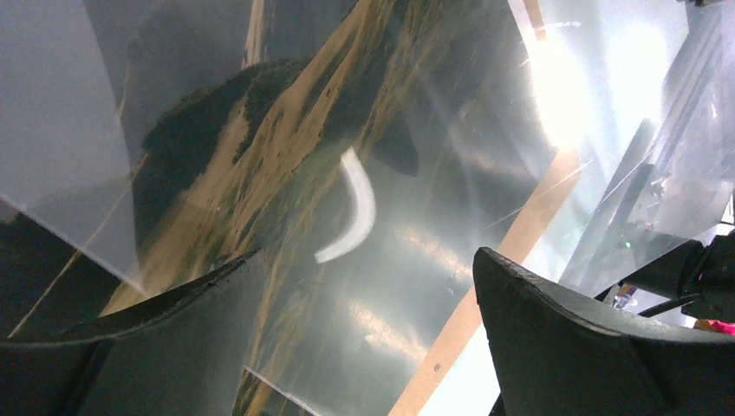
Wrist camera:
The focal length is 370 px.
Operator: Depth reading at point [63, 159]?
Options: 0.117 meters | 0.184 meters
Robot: 0.117 meters
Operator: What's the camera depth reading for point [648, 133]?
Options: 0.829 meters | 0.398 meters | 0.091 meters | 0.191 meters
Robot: 0.398 meters
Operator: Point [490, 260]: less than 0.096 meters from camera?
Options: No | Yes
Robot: No
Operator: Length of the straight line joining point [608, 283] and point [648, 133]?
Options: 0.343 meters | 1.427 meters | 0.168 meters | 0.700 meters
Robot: 0.168 meters
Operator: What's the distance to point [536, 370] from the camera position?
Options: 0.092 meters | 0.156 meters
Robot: 0.092 meters
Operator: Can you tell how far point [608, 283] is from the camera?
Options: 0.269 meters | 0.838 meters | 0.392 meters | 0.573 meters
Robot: 0.392 meters
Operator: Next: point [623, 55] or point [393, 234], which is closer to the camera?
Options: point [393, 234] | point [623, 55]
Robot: point [393, 234]
